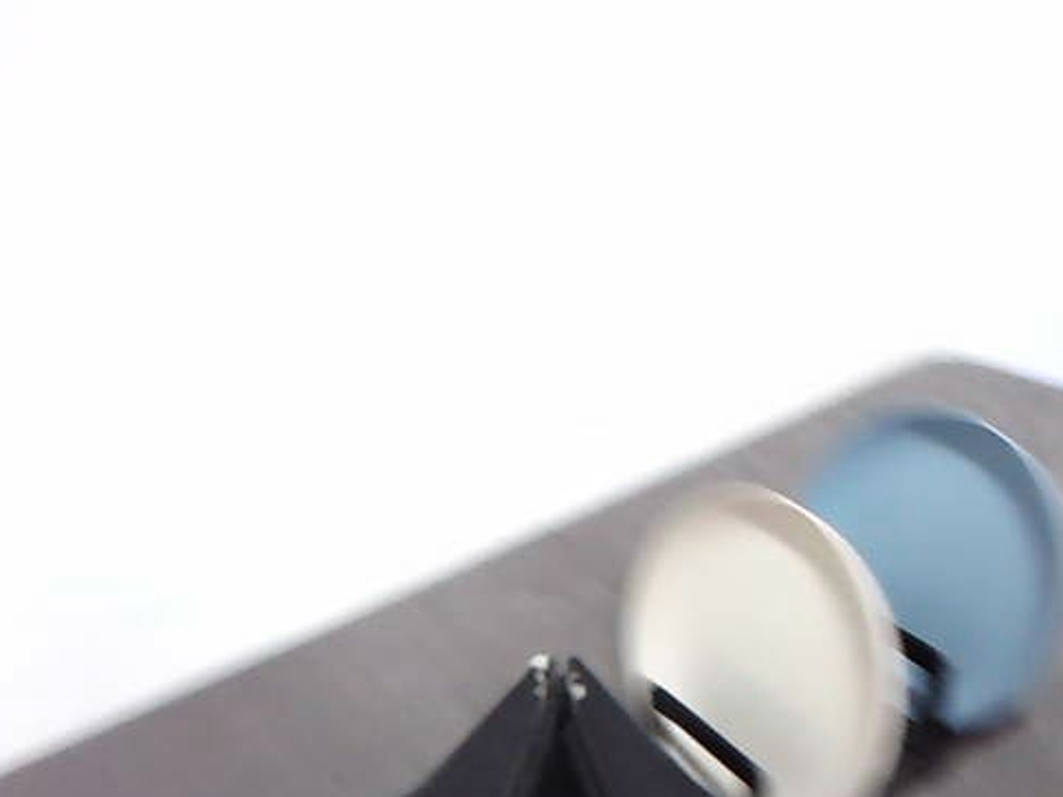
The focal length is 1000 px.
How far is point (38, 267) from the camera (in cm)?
65.4
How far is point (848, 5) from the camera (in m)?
0.903
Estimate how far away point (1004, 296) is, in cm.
120.9
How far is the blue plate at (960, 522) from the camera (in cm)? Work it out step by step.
True size ≈ 19.2 cm
Opposite edges: (884, 417), (1042, 674)
Size in the image = √((1042 − 884)² + (674 − 417)²) = 302 px
Depth = focal length × true size / size in the image = 1000 × 19.2 / 302 = 63.6 cm
